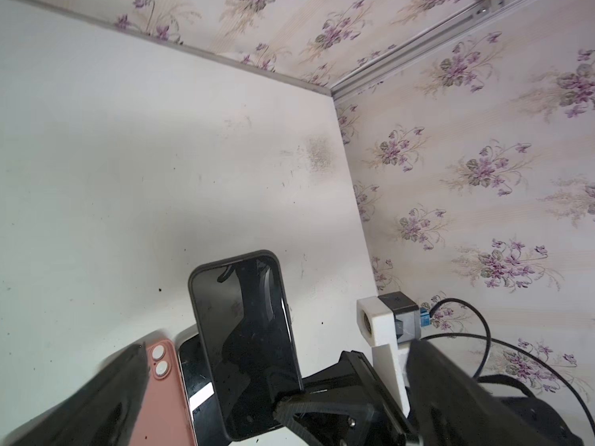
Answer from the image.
Which way should I jog the tool to line it up with the pink case @ column 164, row 423, left or right?
left
I'm the arm. In my wrist camera, how far is the pink case @ column 164, row 423 above or below where I'm pointing (inches)? A rough figure will do.
down 10 inches
Approach-axis distance from fingertips to the dark phone case @ column 249, row 256, please. Use inches. A rough figure will do.
5 inches
What's the forward offset of the pink case @ column 164, row 423 from the fingertips along the tool axis (inches)? A rough figure will do.
4 inches
Does the extended centerline of the gripper come within 1.2 inches of the dark phone case @ column 249, row 256? (yes/no)
no
